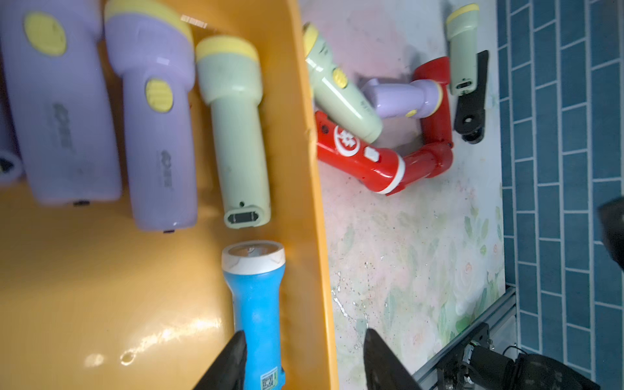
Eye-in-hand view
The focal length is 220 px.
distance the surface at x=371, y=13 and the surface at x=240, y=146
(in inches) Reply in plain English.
The surface at x=371, y=13 and the surface at x=240, y=146 are 10.5 in apart.

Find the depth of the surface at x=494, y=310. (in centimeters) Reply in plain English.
Looking through the camera, the surface at x=494, y=310 is about 52.6 cm away.

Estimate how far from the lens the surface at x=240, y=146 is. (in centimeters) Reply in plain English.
The camera sees the surface at x=240, y=146 at a depth of 15.5 cm.

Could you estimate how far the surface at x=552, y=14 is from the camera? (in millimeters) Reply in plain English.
Looking through the camera, the surface at x=552, y=14 is about 492 mm away.

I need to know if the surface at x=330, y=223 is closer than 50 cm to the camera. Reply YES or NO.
YES

